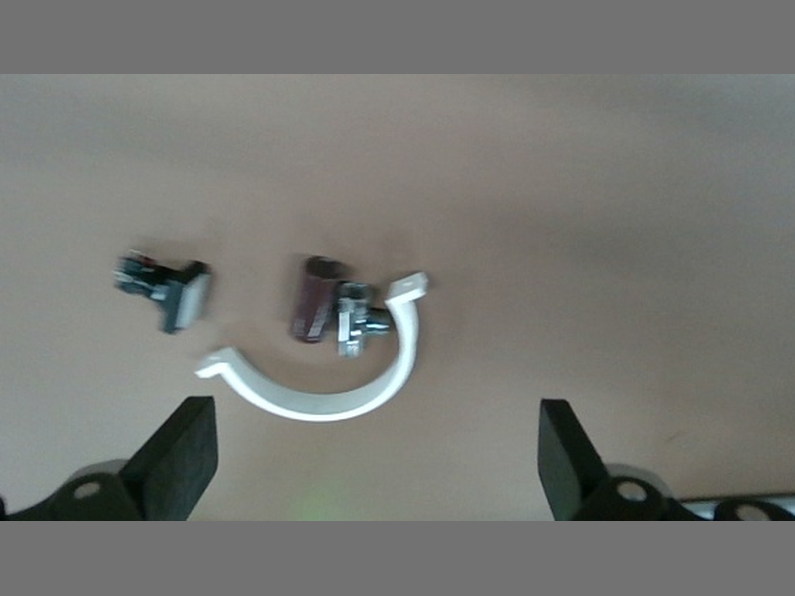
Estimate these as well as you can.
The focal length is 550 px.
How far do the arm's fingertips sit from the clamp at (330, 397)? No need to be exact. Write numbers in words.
Twelve inches.

